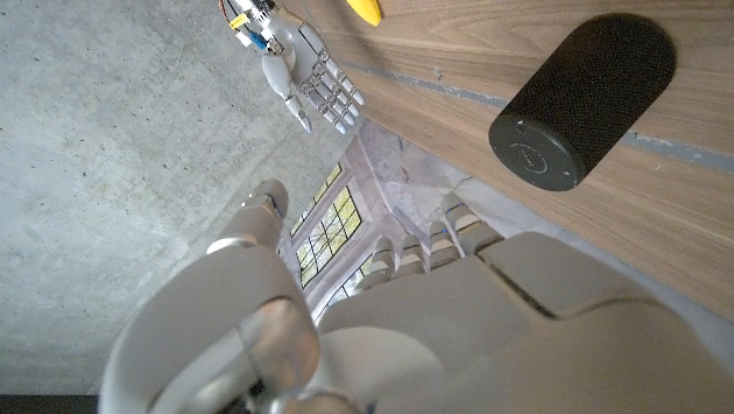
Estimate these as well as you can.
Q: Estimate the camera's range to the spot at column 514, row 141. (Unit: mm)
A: 215 mm
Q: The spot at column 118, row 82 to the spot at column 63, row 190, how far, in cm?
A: 33.0 cm
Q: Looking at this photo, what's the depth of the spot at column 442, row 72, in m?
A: 0.410 m
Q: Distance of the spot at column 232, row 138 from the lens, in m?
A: 0.879 m
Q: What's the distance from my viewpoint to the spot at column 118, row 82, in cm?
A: 68.6 cm
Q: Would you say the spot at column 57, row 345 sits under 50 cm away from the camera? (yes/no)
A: no
